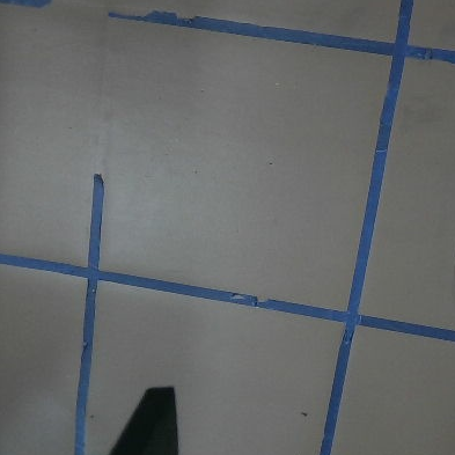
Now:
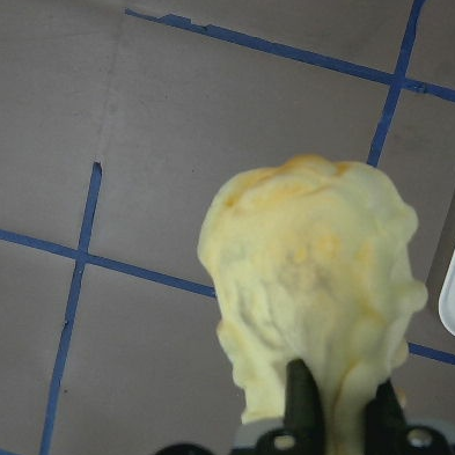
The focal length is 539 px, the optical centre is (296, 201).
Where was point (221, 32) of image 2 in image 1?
[209, 23]
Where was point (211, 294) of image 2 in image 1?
[229, 300]
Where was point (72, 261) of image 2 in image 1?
[83, 279]
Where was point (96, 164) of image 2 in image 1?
[97, 176]
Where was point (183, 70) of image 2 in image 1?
[174, 67]
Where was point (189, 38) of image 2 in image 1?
[176, 33]
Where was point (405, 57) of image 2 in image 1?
[405, 23]
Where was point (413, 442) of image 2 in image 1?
on the gripper
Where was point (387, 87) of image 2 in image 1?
[389, 58]
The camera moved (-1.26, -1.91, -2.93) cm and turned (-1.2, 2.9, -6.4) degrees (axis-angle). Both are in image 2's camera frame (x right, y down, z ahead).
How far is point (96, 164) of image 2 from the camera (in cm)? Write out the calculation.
Same point in image 1: (97, 176)
Lens distortion: small
With the camera's turn undone = (97, 176) rotated by (1.2, -2.9, 6.4) degrees = (70, 140)
Parallax in x = 70 - 96 = -26 px
Pixels from centre = 70 - 296 = -226 px
Depth = (focal length · move right - pixels from centre · move ahead) / parallax = (539 · (-1.26) - (-226) · (-2.93)) / (-26) = (-679.14 - 662.18) / (-26) = -1341.32 / (-26) = 51.6 cm
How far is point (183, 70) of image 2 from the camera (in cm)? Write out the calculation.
Same point in image 1: (174, 67)
Lens distortion: small
With the camera's turn undone = (174, 67) rotated by (1.2, -2.9, 6.4) degrees = (161, 39)
Parallax in y = 39 - 70 = -31 px
Pixels from centre = 39 - 201 = -162 px
Depth = (focal length · move down - pixels from centre · move ahead) / parallax = (539 · (-1.91) - (-162) · (-2.93)) / (-31) = (-1029.49 - 474.66) / (-31) = -1504.15 / (-31) = 48.5 cm
